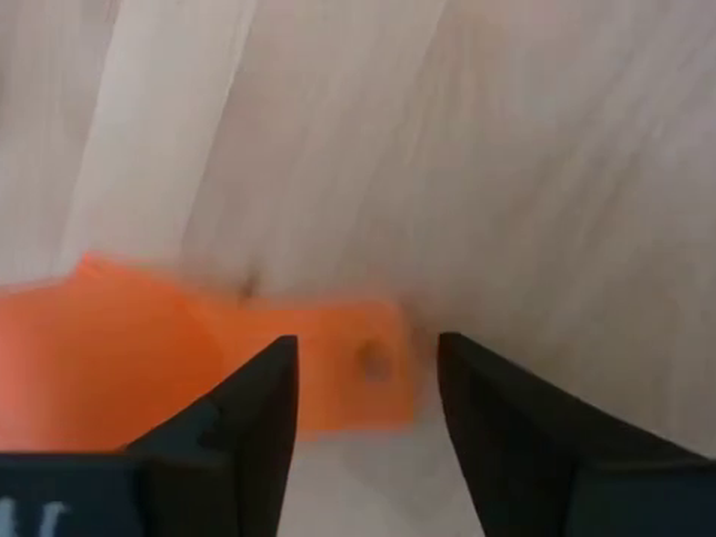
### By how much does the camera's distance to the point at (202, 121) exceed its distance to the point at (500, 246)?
by 0.022 m

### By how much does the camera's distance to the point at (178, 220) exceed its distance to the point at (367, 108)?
by 0.023 m

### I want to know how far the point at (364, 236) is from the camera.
0.110 m.

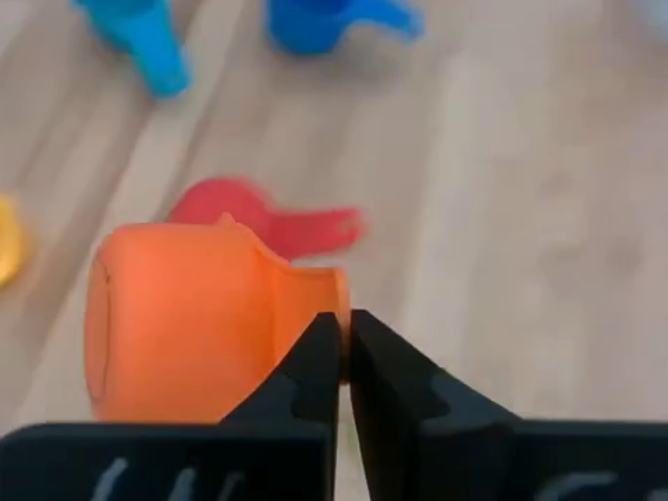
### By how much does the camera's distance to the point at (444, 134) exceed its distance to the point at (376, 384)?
by 0.328 m

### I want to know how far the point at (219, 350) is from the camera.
0.133 m.

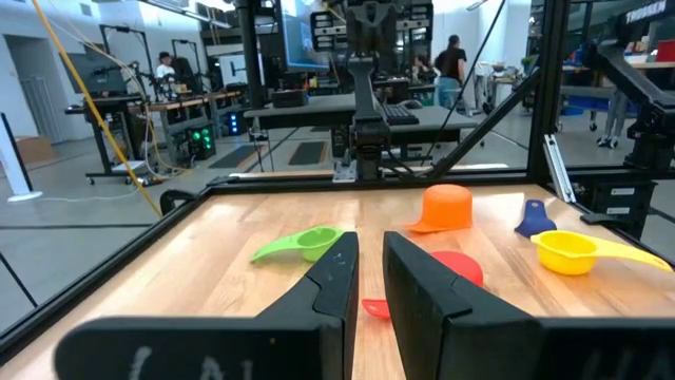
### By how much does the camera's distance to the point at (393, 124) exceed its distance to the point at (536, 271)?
by 0.755 m

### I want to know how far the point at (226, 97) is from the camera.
6.017 m.

